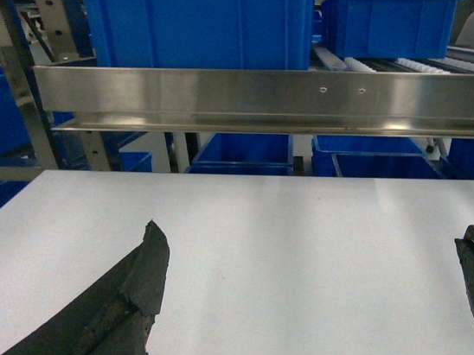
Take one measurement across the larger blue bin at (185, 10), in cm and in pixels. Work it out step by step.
Physical size ~ 32.7 cm
Edge pixels: (86, 9), (311, 12)
Apparent size = sqrt((311 - 86)**2 + (12 - 9)**2) = 225 px
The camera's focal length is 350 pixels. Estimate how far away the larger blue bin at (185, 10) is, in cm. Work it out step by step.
Depth = focal length * physical size / apparent size = 350 * 32.7 / 225 = 50.9 cm
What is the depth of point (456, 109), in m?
0.539
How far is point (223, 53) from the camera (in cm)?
52.2
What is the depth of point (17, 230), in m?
0.489
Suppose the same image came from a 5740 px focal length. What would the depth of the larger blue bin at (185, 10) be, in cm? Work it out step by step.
Depth = focal length * physical size / apparent size = 5740 * 32.7 / 225 = 834.2 cm
